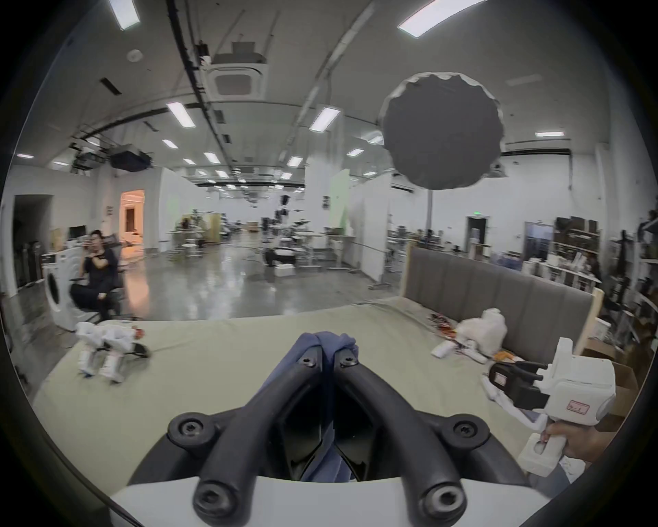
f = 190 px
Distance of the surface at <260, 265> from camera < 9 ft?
No
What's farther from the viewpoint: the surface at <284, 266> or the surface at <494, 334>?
The surface at <284, 266>
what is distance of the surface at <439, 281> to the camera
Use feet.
3.2 ft
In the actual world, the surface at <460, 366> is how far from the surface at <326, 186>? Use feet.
19.6 ft
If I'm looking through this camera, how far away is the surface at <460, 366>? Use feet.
1.9 ft
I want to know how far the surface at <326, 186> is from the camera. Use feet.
19.0 ft
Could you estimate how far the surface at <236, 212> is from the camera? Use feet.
20.8 ft
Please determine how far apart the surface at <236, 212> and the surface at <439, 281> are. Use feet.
22.8 ft
